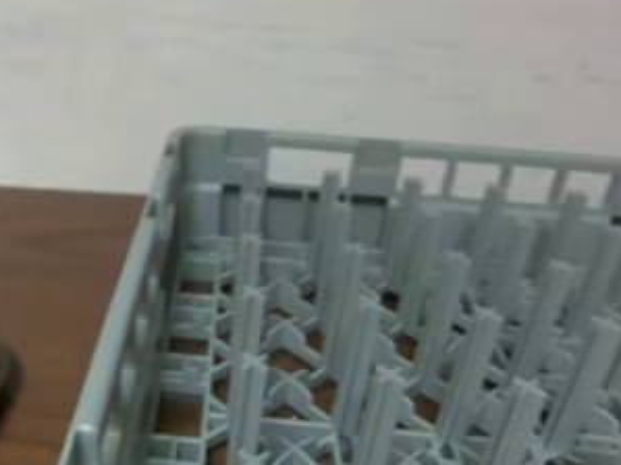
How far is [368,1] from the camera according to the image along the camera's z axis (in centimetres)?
56.2

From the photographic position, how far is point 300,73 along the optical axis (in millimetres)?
579

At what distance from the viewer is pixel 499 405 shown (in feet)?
1.23

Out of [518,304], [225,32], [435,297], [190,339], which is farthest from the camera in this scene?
[225,32]

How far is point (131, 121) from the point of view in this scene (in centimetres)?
57.7

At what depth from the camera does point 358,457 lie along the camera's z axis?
0.924 ft

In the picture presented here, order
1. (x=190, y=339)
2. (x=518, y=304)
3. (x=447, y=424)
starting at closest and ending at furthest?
(x=447, y=424) < (x=190, y=339) < (x=518, y=304)

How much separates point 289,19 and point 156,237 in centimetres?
28.3

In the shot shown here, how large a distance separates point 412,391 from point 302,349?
0.216ft

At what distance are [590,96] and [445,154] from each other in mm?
186

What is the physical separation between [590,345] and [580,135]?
1.160 feet

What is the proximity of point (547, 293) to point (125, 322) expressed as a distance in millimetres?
229

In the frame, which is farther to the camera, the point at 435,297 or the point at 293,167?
the point at 293,167

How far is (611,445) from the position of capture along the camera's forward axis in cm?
36.9

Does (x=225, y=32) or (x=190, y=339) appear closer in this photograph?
(x=190, y=339)

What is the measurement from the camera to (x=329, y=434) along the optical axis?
339 mm

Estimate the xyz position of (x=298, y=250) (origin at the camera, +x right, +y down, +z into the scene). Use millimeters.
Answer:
(-12, 14, 518)

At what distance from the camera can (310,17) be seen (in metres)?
0.56

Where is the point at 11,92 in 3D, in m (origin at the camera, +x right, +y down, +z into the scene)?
(-0.257, -0.122, 0.551)

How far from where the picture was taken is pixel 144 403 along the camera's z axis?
31.1cm

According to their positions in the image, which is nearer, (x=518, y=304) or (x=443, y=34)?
(x=518, y=304)

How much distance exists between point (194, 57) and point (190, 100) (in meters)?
0.04

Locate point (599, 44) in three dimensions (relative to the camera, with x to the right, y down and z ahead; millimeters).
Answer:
(229, -151, 608)
